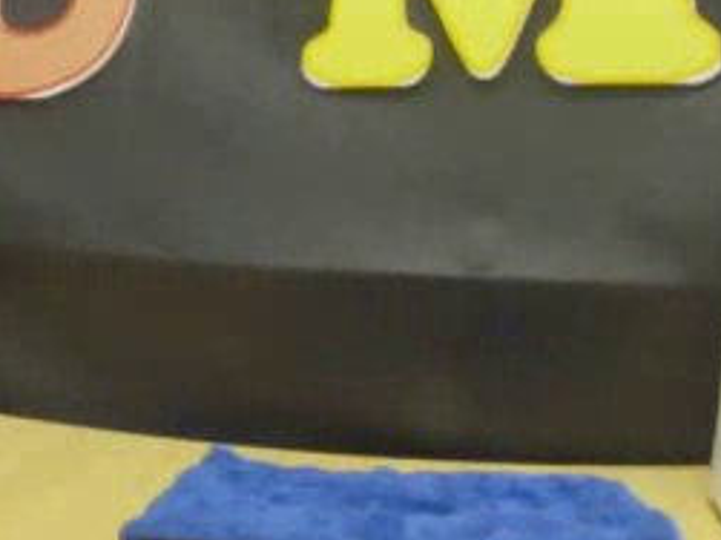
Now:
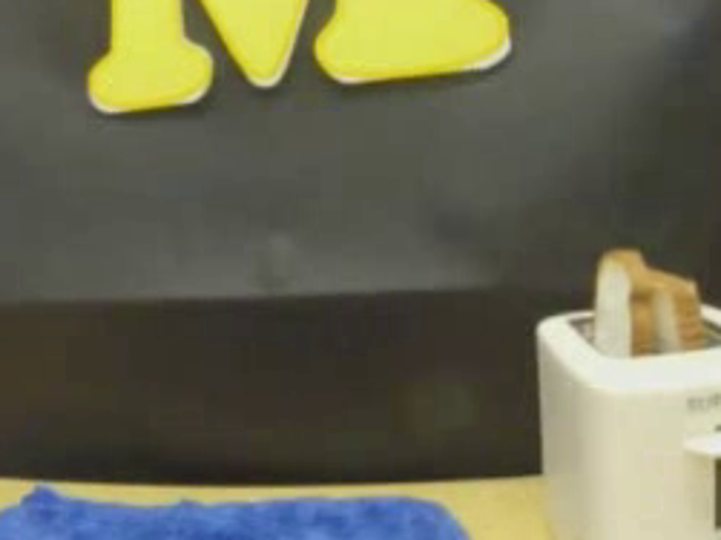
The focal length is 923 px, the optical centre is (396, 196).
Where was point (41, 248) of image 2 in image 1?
[239, 213]
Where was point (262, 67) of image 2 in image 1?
[483, 60]
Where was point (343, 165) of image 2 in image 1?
[550, 160]
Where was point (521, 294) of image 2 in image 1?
[709, 294]
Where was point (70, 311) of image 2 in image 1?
[263, 276]
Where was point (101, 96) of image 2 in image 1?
[316, 71]
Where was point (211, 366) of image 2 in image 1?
[401, 340]
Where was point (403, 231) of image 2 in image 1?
[607, 227]
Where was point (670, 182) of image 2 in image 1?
out of view
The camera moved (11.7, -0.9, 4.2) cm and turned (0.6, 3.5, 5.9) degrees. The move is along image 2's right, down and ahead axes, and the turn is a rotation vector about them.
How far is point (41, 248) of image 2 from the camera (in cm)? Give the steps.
Same point in image 1: (239, 213)
Lens distortion: too large to triangulate
Depth ≈ 73.3 cm
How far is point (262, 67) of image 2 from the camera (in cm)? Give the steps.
Same point in image 1: (483, 60)
Lens distortion: too large to triangulate
Depth ≈ 70.5 cm
